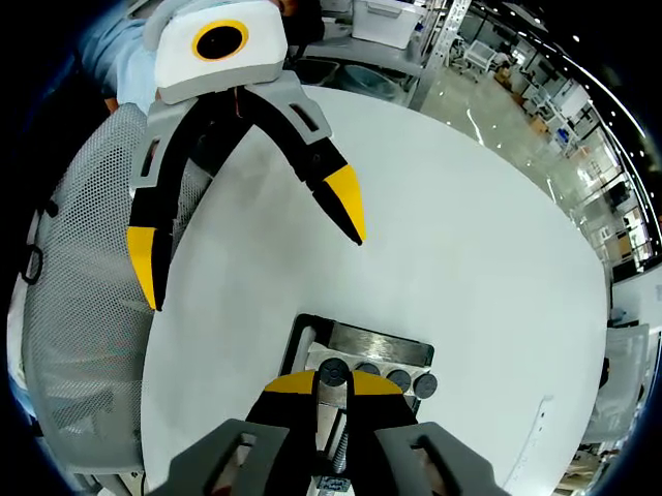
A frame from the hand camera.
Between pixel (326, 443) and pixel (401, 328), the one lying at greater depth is pixel (401, 328).
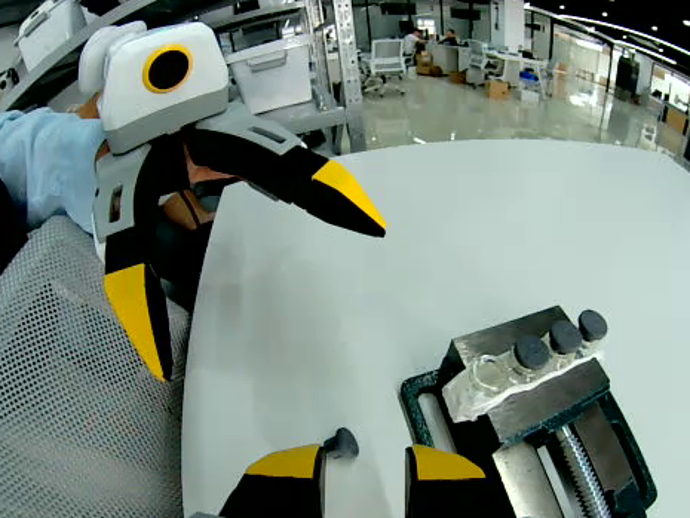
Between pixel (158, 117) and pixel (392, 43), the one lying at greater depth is pixel (392, 43).
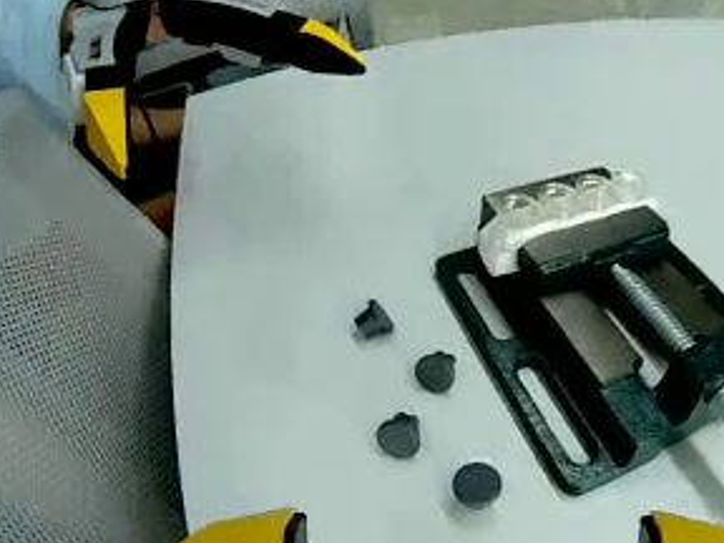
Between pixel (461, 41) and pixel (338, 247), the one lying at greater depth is pixel (461, 41).
